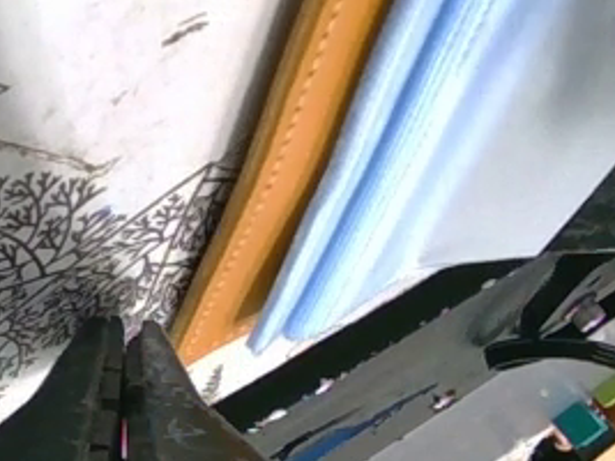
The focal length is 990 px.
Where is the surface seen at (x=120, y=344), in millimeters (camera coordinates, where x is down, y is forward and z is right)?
(15, 128, -25)

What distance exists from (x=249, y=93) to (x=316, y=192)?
2.4 cm

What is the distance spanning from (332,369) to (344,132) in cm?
13.8

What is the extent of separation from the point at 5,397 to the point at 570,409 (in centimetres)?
67.4

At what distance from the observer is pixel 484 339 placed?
33.3cm

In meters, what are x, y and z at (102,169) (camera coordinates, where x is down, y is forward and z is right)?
(-0.007, 0.113, -0.024)

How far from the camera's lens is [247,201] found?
0.13 metres

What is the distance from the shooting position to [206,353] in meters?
0.17

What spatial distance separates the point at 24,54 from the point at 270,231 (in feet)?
0.20

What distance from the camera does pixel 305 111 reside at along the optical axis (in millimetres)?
123

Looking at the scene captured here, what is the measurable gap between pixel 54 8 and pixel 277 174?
50 millimetres

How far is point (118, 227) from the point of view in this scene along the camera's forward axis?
126 millimetres

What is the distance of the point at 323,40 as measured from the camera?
0.369 feet

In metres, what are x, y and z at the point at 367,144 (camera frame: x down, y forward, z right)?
(-0.011, 0.133, 0.007)

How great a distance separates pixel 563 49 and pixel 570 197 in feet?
0.16

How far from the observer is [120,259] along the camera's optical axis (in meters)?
0.13

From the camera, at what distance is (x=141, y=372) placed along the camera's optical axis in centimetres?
11.4

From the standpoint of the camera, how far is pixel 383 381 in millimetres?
296
